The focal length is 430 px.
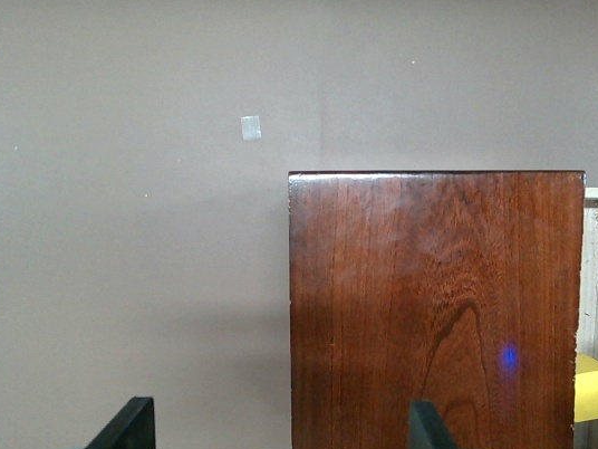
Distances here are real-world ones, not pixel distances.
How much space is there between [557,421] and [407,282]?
19.1 centimetres

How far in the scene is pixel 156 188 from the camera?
59.1cm

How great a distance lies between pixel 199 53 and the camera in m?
0.583

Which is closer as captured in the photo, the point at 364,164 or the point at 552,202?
the point at 552,202

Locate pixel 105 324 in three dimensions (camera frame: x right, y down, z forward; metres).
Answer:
(-0.269, 0.139, 0.600)

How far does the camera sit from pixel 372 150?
22.90 inches

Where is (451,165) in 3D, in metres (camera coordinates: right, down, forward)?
(0.205, -0.078, 0.579)

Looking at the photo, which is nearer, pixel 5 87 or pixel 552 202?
pixel 552 202

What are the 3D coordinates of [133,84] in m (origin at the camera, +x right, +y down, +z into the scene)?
(-0.220, -0.186, 0.587)

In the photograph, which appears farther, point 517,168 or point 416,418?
point 517,168

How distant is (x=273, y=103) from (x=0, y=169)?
1.252ft

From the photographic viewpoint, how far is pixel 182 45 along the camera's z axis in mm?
584

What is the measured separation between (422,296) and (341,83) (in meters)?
0.327

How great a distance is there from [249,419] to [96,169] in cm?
40.4

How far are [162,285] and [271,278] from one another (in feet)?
0.496

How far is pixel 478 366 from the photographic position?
0.376m

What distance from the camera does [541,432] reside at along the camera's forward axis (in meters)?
0.377

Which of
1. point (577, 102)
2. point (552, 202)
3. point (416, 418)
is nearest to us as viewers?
point (416, 418)

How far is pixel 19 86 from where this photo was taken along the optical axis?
0.592m

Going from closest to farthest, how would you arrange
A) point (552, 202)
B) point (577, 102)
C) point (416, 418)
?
point (416, 418) → point (552, 202) → point (577, 102)

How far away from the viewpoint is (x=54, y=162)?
0.594 m

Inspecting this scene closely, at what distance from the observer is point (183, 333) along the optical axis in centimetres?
59.7

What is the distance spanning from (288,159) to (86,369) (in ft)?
1.337
